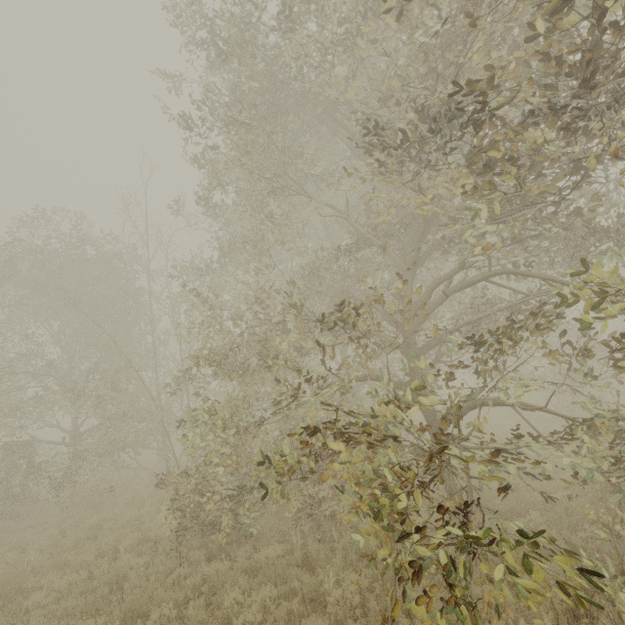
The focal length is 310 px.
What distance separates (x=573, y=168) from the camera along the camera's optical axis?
4.27 meters

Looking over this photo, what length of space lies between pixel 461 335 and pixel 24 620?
1326 cm

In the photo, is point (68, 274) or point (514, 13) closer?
point (514, 13)

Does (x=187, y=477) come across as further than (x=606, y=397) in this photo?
No

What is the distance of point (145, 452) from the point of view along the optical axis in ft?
70.7

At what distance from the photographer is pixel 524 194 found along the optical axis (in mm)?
4422

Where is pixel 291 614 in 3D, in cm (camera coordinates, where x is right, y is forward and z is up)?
(-41, 614, -594)

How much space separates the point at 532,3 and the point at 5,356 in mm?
19107

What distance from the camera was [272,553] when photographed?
23.9ft

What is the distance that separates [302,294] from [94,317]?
8.87 m

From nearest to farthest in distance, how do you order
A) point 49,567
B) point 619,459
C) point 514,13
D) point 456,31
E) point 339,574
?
1. point 514,13
2. point 619,459
3. point 456,31
4. point 339,574
5. point 49,567

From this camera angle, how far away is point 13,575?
801 centimetres

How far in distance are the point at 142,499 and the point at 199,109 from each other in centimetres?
1337

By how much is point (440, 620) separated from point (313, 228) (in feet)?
37.3

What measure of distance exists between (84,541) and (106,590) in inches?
134

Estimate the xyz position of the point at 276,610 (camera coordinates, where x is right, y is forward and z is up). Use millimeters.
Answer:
(-647, 5672, -5415)

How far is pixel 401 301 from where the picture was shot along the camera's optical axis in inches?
317

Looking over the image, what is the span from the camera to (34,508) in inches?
505

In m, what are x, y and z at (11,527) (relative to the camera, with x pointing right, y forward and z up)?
(-10.85, 11.26, -7.76)

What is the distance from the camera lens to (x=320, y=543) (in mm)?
7941

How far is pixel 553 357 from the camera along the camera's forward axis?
4.99 metres

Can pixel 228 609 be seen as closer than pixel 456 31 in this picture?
No

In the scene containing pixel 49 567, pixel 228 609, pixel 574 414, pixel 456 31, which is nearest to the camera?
pixel 456 31
